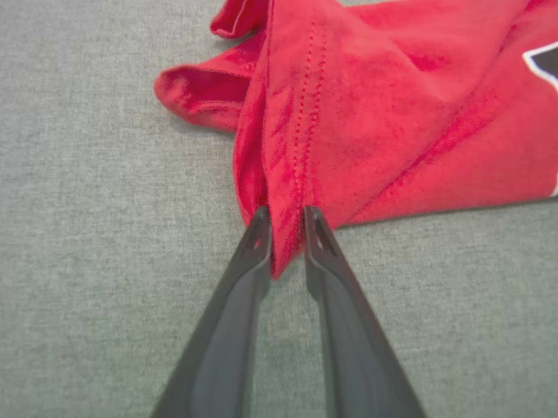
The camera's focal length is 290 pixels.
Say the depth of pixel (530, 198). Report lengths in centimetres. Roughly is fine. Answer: 12 centimetres from the camera.
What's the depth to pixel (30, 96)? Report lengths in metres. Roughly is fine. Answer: I'd estimate 0.12 metres.
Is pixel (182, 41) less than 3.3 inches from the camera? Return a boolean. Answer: False
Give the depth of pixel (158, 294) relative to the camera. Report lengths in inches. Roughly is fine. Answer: Around 4 inches.
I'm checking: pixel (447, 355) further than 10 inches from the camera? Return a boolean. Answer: False
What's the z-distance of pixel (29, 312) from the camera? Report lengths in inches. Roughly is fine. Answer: 4 inches, roughly.
